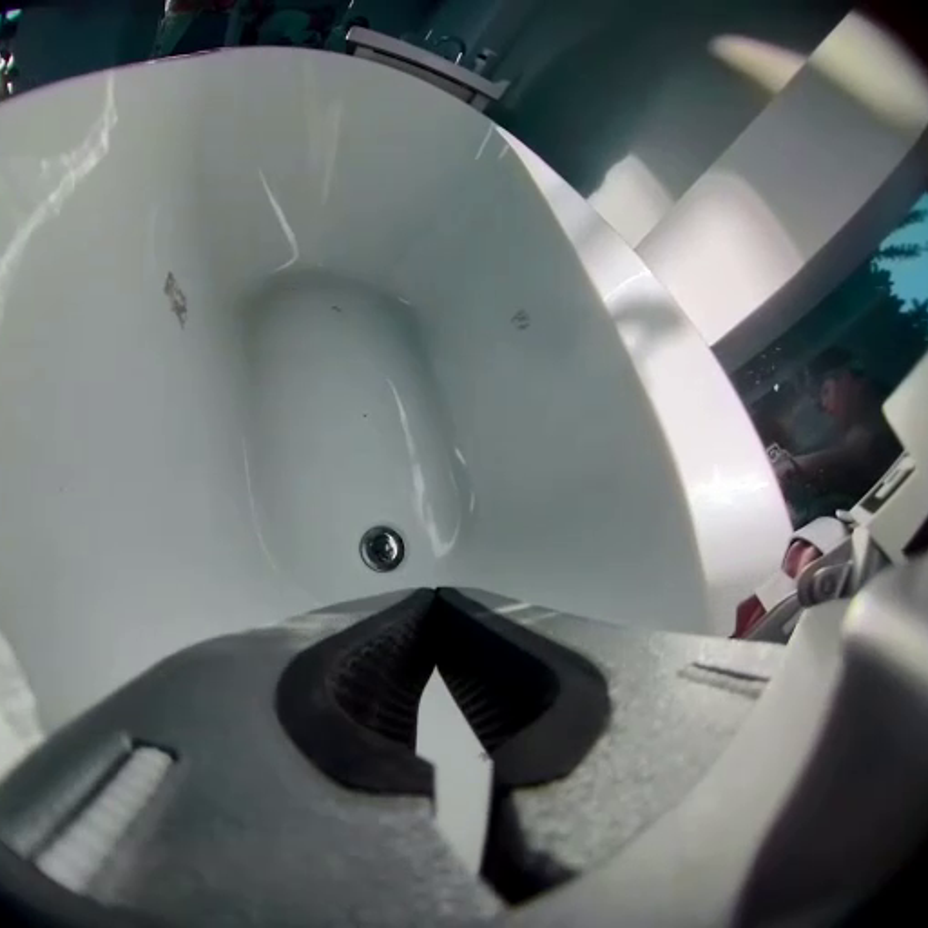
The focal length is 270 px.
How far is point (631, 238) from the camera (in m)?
0.296
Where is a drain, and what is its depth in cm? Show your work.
Location: (385, 548)
Opposite edges: (359, 549), (405, 549)
Apparent size = 405 - 359 = 46 px
Actual size: about 6.8 cm
Distance = focal length * actual size / apparent size = 270 * 6.8 / 46 = 39.9 cm
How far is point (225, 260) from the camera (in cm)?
38.7
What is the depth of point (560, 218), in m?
0.362
